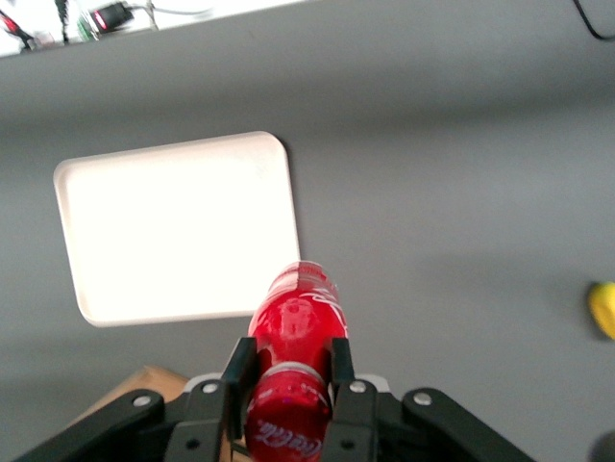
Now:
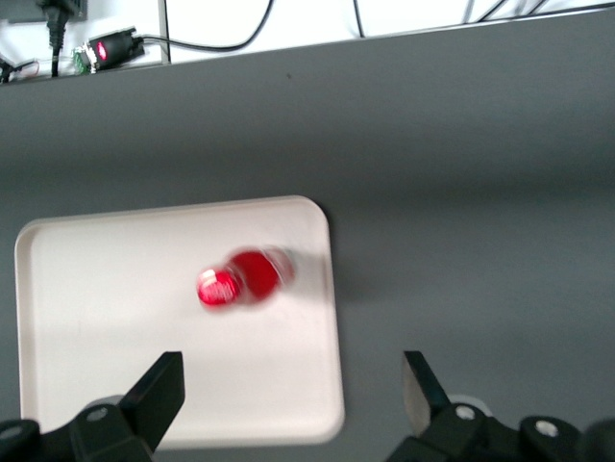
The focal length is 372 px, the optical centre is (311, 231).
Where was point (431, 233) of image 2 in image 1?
[364, 156]
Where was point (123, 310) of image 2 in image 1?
[139, 225]
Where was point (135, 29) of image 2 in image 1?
[125, 1]
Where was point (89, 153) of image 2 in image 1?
[101, 106]
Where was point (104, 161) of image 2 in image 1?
[113, 112]
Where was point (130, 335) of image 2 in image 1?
[146, 243]
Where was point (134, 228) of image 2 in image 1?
[141, 163]
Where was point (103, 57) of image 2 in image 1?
[103, 26]
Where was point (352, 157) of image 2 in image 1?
[302, 99]
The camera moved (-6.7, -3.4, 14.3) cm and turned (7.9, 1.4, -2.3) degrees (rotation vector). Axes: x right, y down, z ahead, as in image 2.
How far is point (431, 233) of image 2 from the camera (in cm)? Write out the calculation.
Same point in image 1: (364, 156)
Lens distortion: small
Corrected for the turn = (364, 156) rotated by (-7.9, -1.4, 2.3) degrees = (356, 210)
Disparity in x = 356 - 431 = -75 px
Pixels from centre = 356 - 311 = 45 px
Depth = (focal length * move right - pixels from centre * move ahead) / disparity = (372 * (-6.7) - 45 * 14.3) / (-75) = (-2492.4 - 643.5) / (-75) = -3135.9 / (-75) = 41.8 cm
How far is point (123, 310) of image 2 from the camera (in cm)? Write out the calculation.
Same point in image 1: (139, 225)
Lens distortion: small
Corrected for the turn = (139, 225) rotated by (-7.9, -1.4, 2.3) degrees = (126, 269)
Disparity in y = 269 - 310 = -41 px
Pixels from centre = 269 - 231 = 38 px
Depth = (focal length * move down - pixels from centre * move ahead) / disparity = (372 * (-3.4) - 38 * 14.3) / (-41) = (-1264.8 - 543.4) / (-41) = -1808.2 / (-41) = 44.1 cm
